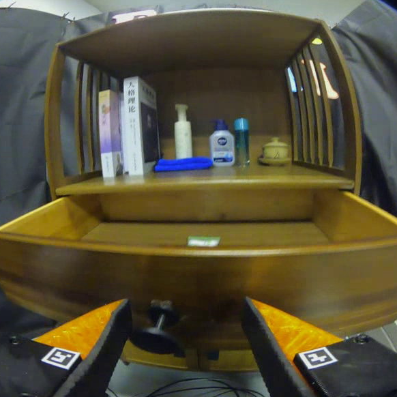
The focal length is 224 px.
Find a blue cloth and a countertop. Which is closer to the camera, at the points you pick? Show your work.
Blue cloth: pixel (183, 164), depth ≈ 50.6 cm
Countertop: pixel (213, 178), depth ≈ 35.6 cm
Comparison: 35.6 < 50.6
Closer to the camera: countertop
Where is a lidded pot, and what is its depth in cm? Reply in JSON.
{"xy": [275, 150], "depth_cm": 52.0}
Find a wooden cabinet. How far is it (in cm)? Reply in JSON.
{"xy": [200, 98], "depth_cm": 58.9}
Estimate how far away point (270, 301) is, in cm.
13.9
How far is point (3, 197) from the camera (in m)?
0.645
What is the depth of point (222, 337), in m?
0.157
